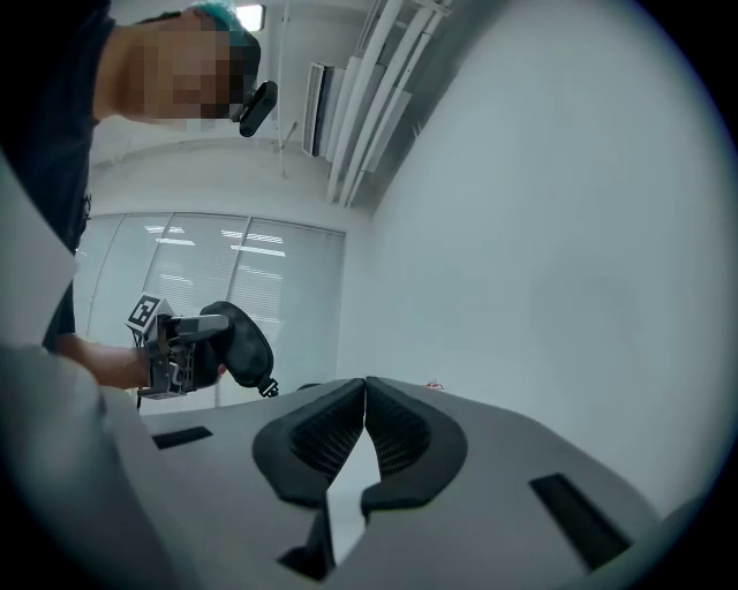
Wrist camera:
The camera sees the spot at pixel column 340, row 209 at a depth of 2.00 m.
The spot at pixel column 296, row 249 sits 1.75 m from the camera.
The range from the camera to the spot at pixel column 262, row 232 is 1.68 m.
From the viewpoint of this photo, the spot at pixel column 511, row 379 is 0.37 m away.
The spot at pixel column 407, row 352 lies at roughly 0.92 m from the camera.
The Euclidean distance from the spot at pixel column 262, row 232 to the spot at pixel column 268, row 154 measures 1.35 m.
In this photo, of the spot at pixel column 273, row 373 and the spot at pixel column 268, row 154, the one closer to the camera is the spot at pixel column 273, row 373.
